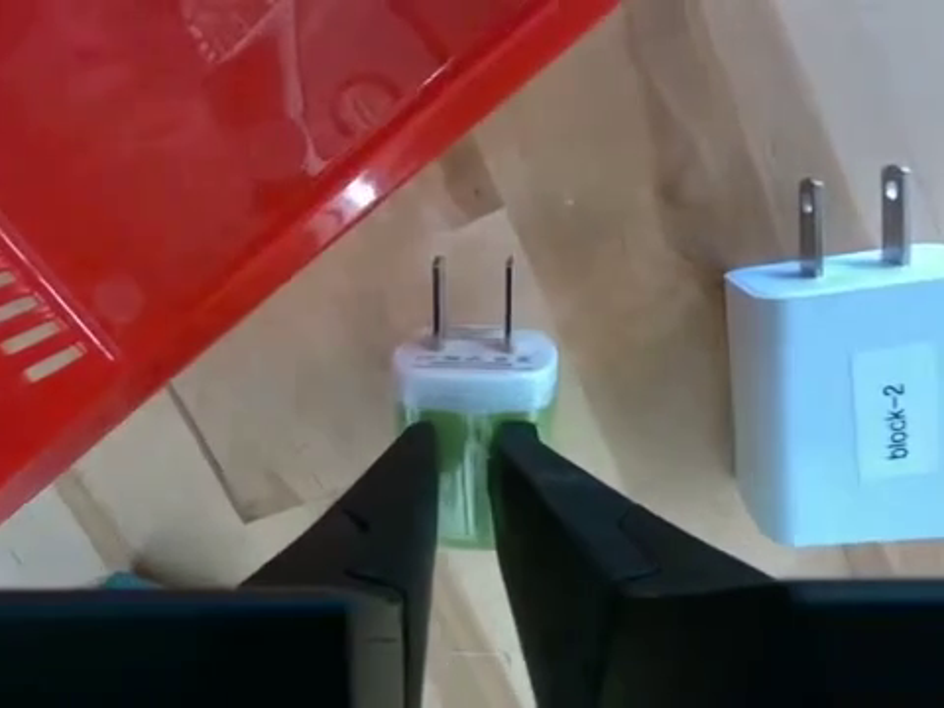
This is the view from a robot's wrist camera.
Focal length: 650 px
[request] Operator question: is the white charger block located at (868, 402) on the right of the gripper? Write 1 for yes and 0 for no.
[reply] 1
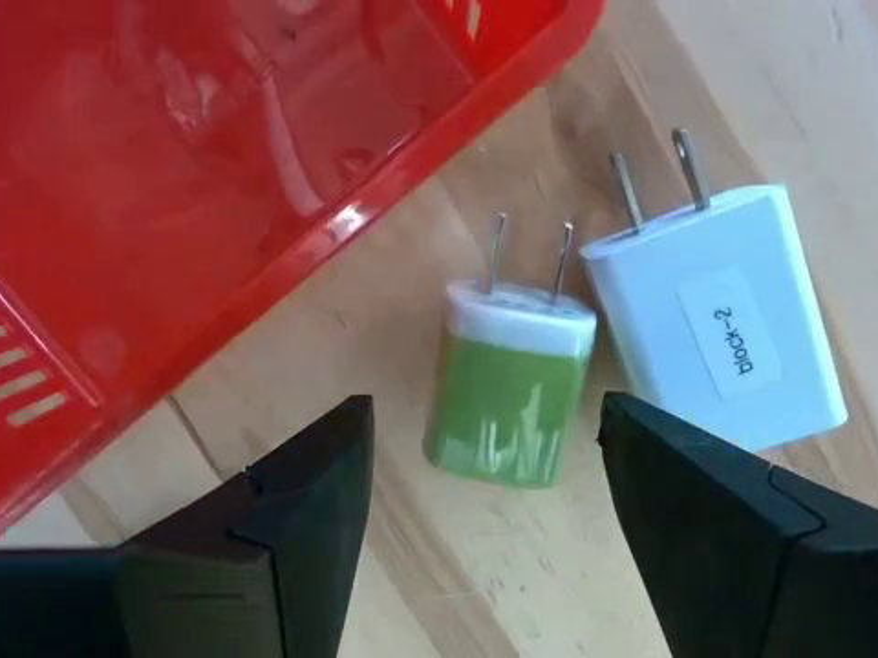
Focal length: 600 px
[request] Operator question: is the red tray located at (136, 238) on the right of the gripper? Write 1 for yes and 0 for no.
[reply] 0
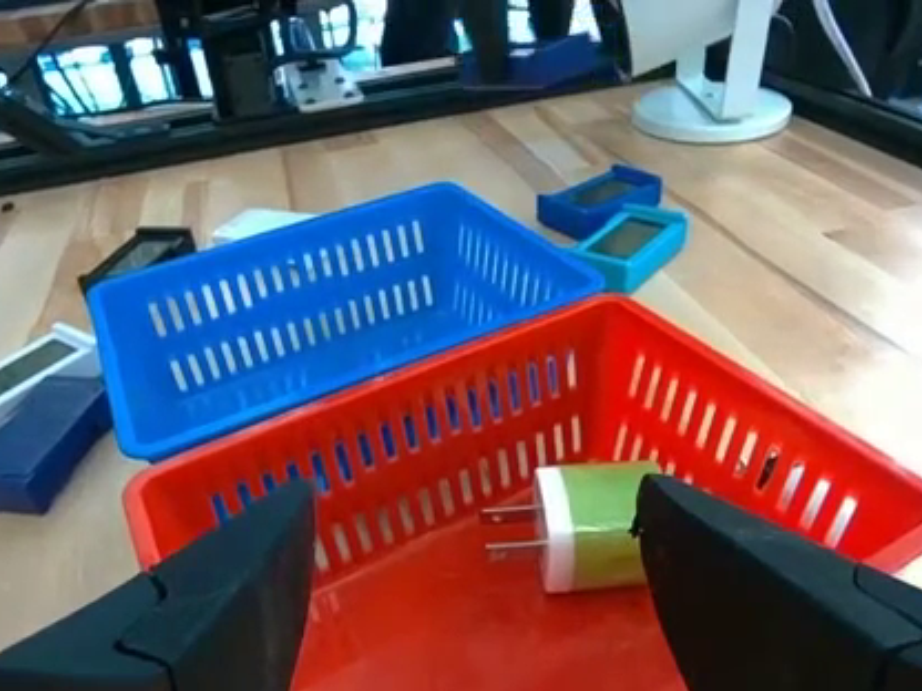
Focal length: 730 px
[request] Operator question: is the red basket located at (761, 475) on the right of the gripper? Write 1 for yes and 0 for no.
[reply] 1
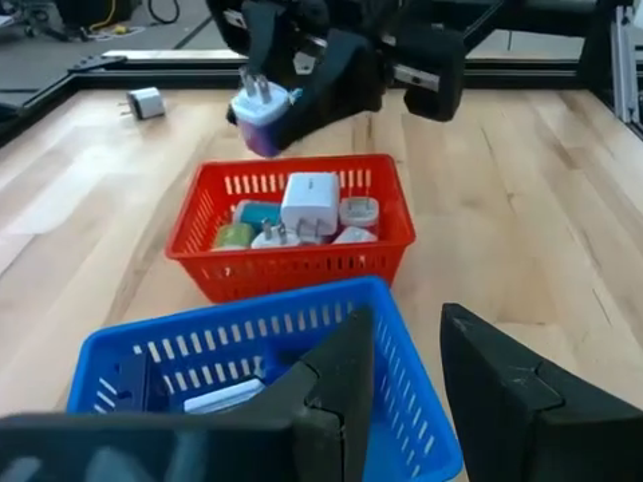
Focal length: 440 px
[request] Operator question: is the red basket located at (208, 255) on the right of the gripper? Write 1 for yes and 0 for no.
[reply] 0
